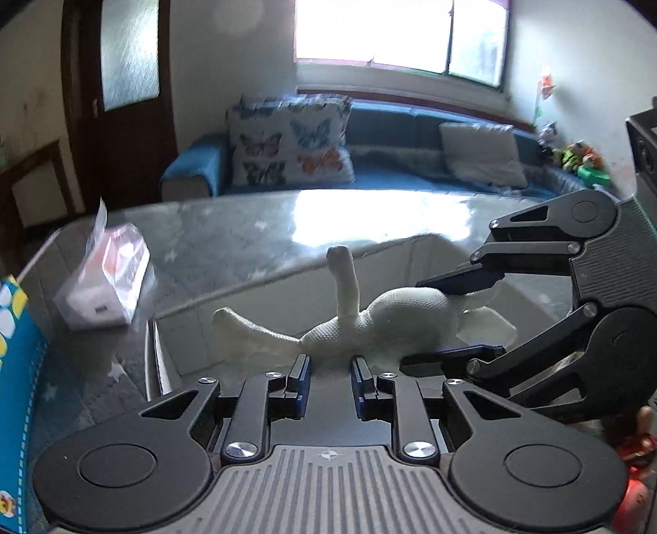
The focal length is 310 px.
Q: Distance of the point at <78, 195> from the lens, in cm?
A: The range from the camera to the point at <78, 195> is 160.8 centimetres.
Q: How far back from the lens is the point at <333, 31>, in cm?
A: The point at <333, 31> appears at a camera distance of 185.4 centimetres.
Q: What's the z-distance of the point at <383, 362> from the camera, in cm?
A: The point at <383, 362> has a depth from the camera of 16.2 centimetres.
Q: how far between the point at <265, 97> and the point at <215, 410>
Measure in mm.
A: The direct distance between the point at <265, 97> and the point at <215, 410> works out to 1742 millimetres.
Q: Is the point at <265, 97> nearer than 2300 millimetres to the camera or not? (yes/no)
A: Yes.
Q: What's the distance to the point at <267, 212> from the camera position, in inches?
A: The point at <267, 212> has a depth from the camera of 18.3 inches.
